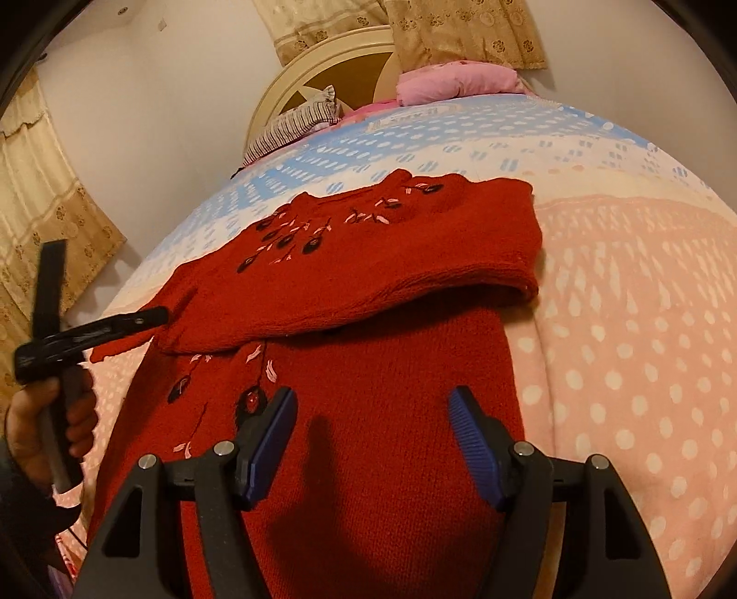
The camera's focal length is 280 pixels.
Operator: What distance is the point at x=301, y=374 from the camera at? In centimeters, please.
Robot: 15.4 centimeters
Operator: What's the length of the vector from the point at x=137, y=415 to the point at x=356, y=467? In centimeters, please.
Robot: 22.4 centimeters
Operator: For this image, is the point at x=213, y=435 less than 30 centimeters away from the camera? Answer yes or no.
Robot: yes
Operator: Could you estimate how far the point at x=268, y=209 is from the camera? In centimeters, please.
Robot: 42.9 centimeters
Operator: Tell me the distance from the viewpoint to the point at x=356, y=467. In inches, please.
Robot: 4.2 inches
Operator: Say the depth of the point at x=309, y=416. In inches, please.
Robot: 5.2 inches
